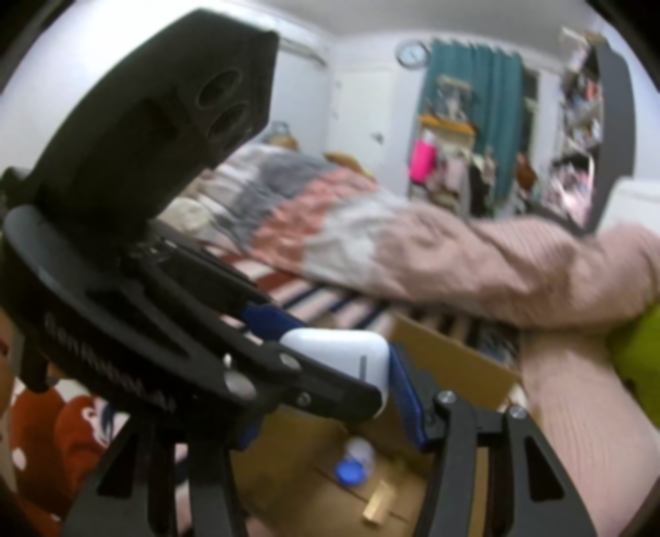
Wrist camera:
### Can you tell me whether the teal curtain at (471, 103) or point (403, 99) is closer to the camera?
The teal curtain at (471, 103).

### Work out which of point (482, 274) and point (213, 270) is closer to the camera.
Point (213, 270).

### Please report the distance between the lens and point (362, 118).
About 2.79 meters.

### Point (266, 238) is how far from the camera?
About 0.62 meters.

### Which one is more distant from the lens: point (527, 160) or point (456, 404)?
Point (527, 160).

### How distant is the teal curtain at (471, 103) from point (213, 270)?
About 2.95 meters.

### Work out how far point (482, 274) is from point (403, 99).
About 3.00 meters.

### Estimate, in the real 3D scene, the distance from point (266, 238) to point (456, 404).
About 0.60 meters.

